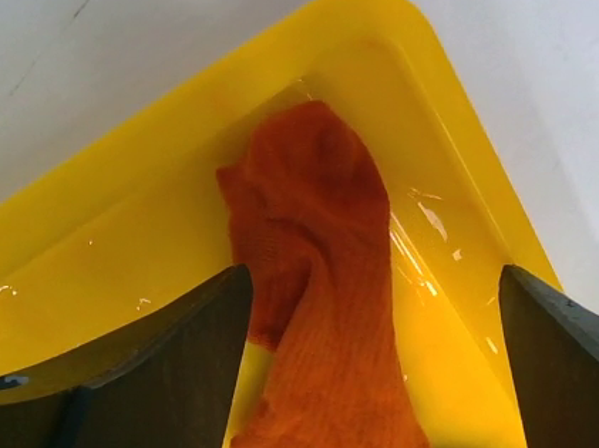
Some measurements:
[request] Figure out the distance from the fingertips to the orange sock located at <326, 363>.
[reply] roughly 4 cm
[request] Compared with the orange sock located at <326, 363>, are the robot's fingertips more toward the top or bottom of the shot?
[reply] top
